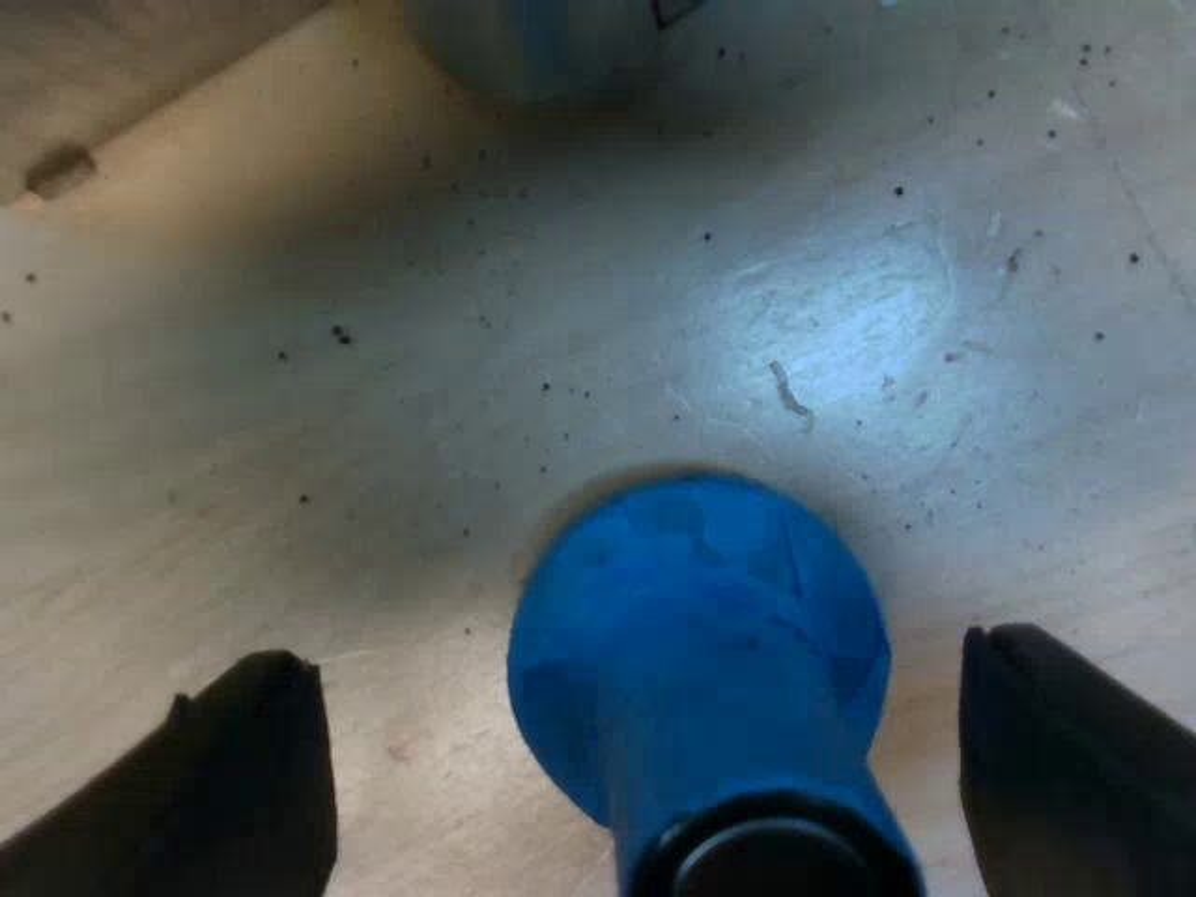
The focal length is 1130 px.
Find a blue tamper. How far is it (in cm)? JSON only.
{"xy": [699, 654], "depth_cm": 11.2}
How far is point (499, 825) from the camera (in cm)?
16.1
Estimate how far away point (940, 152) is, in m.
0.146
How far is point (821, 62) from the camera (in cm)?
14.3
